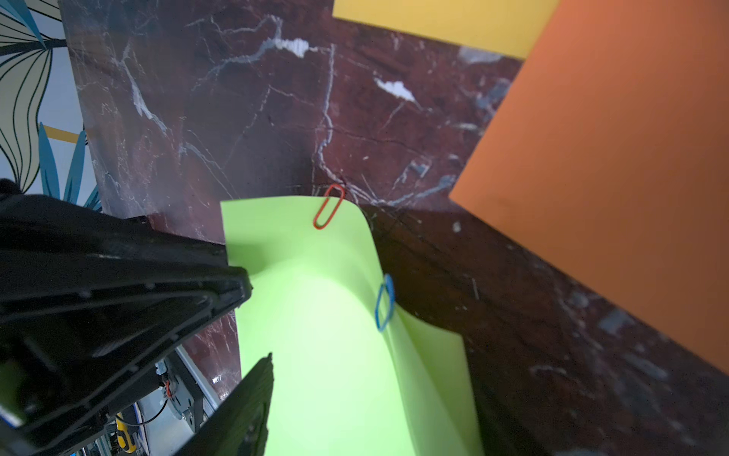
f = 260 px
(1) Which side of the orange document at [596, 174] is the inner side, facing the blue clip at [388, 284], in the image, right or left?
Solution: left
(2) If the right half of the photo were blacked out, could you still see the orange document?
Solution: no
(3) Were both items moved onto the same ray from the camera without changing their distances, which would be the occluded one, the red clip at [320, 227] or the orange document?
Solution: the red clip
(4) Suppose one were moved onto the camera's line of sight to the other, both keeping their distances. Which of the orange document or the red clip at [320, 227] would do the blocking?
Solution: the orange document
